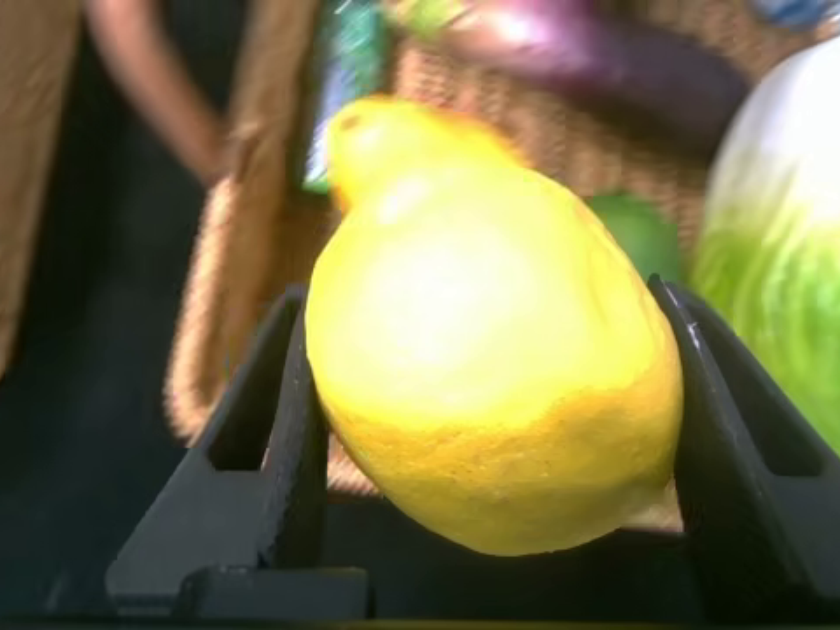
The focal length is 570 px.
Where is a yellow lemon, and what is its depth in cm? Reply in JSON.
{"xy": [489, 350], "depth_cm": 8.5}
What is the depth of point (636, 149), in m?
0.268
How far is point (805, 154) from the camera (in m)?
0.183
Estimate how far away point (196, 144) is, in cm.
16.5
